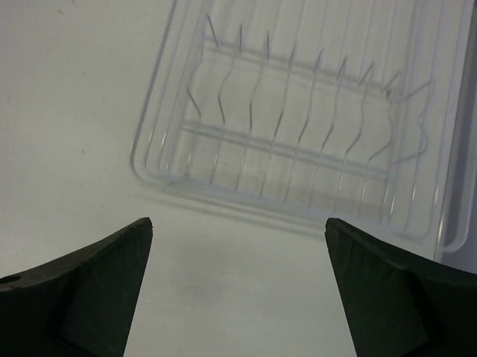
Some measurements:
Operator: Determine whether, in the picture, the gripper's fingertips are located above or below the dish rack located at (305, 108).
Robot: below
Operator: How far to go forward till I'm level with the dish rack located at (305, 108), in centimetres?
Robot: 23.4 centimeters
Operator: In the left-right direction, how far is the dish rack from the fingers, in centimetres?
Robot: right by 8.5 centimeters
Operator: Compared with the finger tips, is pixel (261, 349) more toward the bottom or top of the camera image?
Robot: bottom
